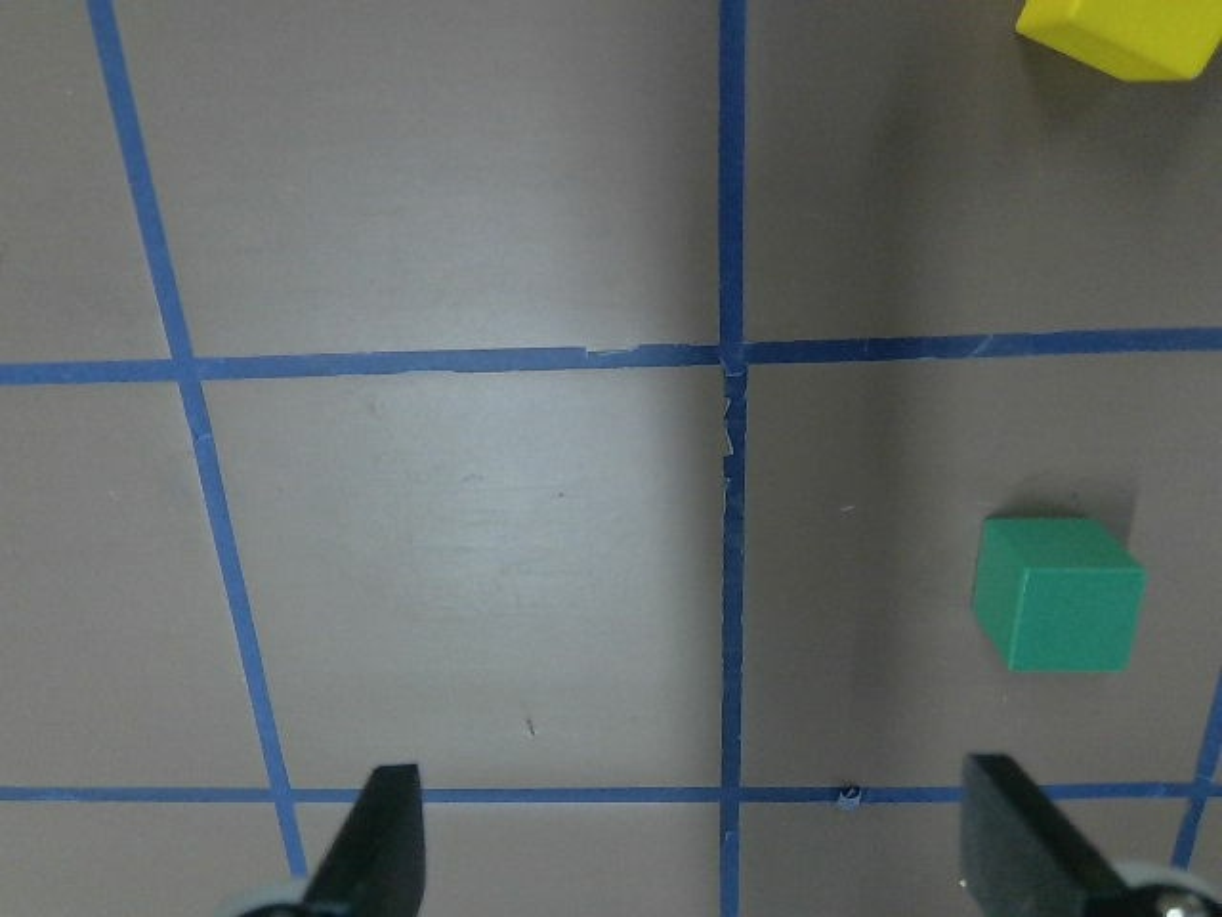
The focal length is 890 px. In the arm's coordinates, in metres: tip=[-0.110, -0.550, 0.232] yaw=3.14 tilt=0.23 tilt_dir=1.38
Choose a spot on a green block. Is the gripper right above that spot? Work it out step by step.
Green block: pixel (1058, 583)
Where the gripper would land: (670, 409)
Offset right in the picture ≈ 0.156 m
Offset up in the picture ≈ -0.062 m
Picture right, in the arm's axes = (cos(yaw), sin(yaw)) = (cos(3.14), sin(3.14)) = (-1.000, 0.002)
Picture up, in the arm's axes = (-sin(yaw), cos(yaw)) = (-0.002, -1.000)
Move = offset right · picture right + offset up · picture up = 0.156 · (-1.000, 0.002) + (-0.062) · (-0.002, -1.000) = (-0.156, 0.062) m
New position = tip + move = (-0.110, -0.550) + (-0.156, 0.062) = (-0.266, -0.488) m
Length of the move = √((-0.156)² + 0.062²) = 0.168 m
Lined up (within 0.02 m)? 0.168 ≥ 0.02, so no
